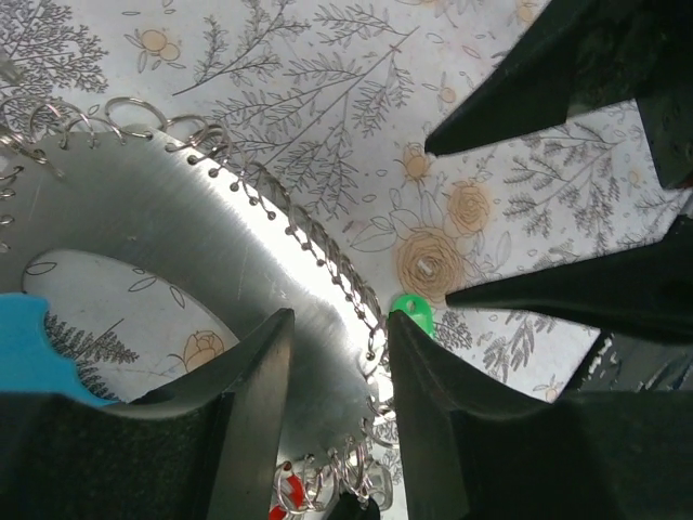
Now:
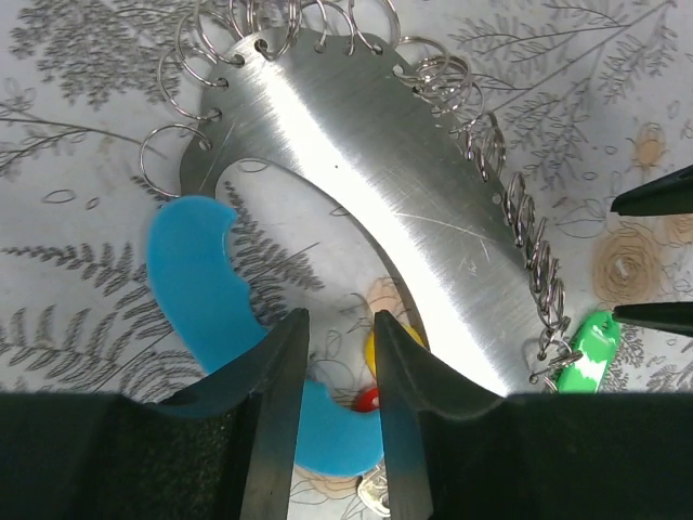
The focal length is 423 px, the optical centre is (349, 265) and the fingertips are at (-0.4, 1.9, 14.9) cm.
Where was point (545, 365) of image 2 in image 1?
[375, 363]
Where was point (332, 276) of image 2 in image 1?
[144, 345]
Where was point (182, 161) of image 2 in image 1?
out of view
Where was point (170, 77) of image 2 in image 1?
out of view
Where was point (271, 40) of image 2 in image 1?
[46, 148]
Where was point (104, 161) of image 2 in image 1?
out of view
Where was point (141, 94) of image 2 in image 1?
out of view
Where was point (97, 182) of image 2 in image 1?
out of view
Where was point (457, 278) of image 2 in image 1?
[271, 308]
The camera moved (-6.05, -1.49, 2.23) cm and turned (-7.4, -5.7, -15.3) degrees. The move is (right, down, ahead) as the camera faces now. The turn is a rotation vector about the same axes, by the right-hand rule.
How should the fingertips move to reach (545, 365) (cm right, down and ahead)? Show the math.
Match in image 1: (375, 363)
Lens distortion: small
Corrected for the turn = (375, 363) rotated by (7.4, 5.7, 15.3) degrees = (397, 317)
Parallax in x = 397 − 545 = -148 px
Pixels from centre = 397 − 349 = 48 px
Depth = (focal length × move right − pixels from centre × move ahead) / parallax = (423 × (-6.05) − 48 × 2.23) / (-148) = (-2559.15 − 107.04) / (-148) = -2666.19 / (-148) = 18.0 cm
Right of the camera = (x − centre x) × depth / focal length = (545 − 349) × 18.0 / 423 = 8.3 cm
Down from the camera = (y − centre y) × depth / focal length = (365 − 265) × 18.0 / 423 = 4.3 cm
Offset = (right, down, depth) − fingertips = (8.3, 4.3, 18.0) − (-0.4, 1.9, 14.9) = (8.7, 2.4, 3.1) cm
Would closing now pinch that exact spot? no
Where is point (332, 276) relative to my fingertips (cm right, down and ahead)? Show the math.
Match in image 1: (144, 345)
Lens distortion: small
Corrected for the turn = (144, 345) rotated by (7.4, 5.7, 15.3) degrees = (189, 240)
Parallax in x = 189 − 332 = -143 px
Pixels from centre = 189 − 349 = -160 px
Depth = (focal length × move right − pixels from centre × move ahead) / parallax = (423 × (-6.05) − (-160) × 2.23) / (-143) = (-2559.15 − (-356.8)) / (-143) = -2202.35 / (-143) = 15.4 cm
Right of the camera = (x − centre x) × depth / focal length = (332 − 349) × 15.4 / 423 = -0.6 cm
Down from the camera = (y − centre y) × depth / focal length = (276 − 265) × 15.4 / 423 = 0.4 cm
Offset = (right, down, depth) − fingertips = (-0.6, 0.4, 15.4) − (-0.4, 1.9, 14.9) = (-0.2, -1.5, 0.5) cm
Would closing now pinch that exact spot? maybe
